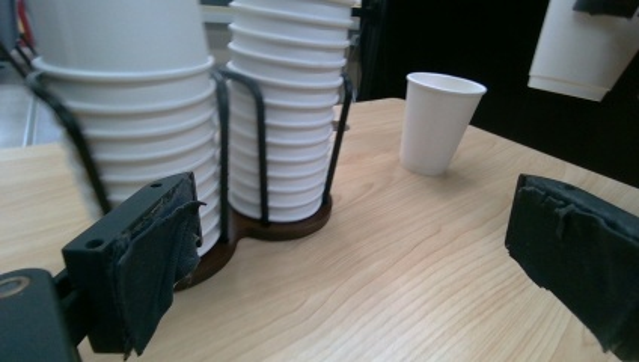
What is the distance between the camera and point (314, 65)? A rough figure will do.
Answer:
From the viewpoint of this photo, point (314, 65) is 22cm away.
How far into the scene is point (623, 272), counting from the camera? A rough figure will do.
Answer:
The estimated depth of point (623, 272) from the camera is 6cm.
Point (223, 308) — depth? A rough figure will do.
Answer:
The z-distance from the camera to point (223, 308) is 21cm.
What's the additional depth of point (492, 192) compared with point (342, 50)? A rough figure will do.
Answer:
The depth gap between point (342, 50) and the farther point (492, 192) is 16cm.
does point (558, 237) sit further than 5cm away from the lens
True or false?
Answer:
True
the depth at point (448, 308)? A rough figure will do.
Answer:
The image puts point (448, 308) at a depth of 23cm.
What's the 3D distance point (448, 308) to point (314, 65)? A rough figure will do.
Answer:
Between point (448, 308) and point (314, 65), the distance is 19cm.
